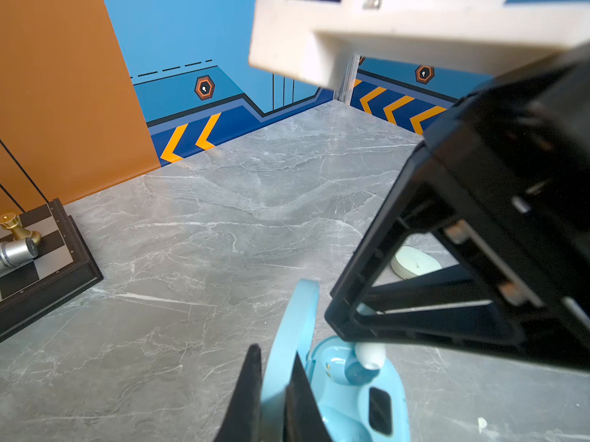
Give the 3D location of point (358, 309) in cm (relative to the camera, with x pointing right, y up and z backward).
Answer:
(2.8, -3.7, -11.5)

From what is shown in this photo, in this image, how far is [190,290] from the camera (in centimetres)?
31.8

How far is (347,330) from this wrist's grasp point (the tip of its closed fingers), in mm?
36

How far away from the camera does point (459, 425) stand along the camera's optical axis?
0.835ft

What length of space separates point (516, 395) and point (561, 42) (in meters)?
0.346

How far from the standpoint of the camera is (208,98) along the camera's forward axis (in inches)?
20.45

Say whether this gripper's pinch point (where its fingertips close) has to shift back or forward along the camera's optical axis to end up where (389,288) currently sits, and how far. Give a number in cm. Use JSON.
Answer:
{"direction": "forward", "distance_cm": 2.7}

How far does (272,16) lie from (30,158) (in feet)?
1.654

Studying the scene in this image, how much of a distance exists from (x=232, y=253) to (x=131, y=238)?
0.528 ft

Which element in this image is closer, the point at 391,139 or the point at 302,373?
the point at 302,373

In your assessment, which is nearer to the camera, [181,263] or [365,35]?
[365,35]

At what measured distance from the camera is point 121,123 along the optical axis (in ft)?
1.392

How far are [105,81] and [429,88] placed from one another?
70.3 cm

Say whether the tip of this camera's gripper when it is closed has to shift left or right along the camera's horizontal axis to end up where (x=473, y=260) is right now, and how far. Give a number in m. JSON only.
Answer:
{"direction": "right", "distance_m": 0.060}

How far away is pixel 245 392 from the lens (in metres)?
0.069

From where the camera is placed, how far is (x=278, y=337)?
0.085 m

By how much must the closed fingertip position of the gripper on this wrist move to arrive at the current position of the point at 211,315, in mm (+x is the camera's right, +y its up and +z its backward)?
(-96, -60, -203)

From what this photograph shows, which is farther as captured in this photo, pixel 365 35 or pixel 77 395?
pixel 77 395

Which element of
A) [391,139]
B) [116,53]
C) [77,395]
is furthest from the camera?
[391,139]

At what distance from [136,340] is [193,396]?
0.092 metres

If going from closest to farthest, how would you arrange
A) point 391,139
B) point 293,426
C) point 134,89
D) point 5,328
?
1. point 293,426
2. point 5,328
3. point 134,89
4. point 391,139

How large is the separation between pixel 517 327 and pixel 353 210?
372mm

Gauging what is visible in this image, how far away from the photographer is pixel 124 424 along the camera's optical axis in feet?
0.734

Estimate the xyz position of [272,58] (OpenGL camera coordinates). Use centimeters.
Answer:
(-0.8, 5.0, -7.9)

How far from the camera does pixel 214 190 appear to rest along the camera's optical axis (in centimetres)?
45.4

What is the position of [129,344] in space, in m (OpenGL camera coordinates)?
(-0.188, -0.131, -0.268)

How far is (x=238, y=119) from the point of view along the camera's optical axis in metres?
0.602
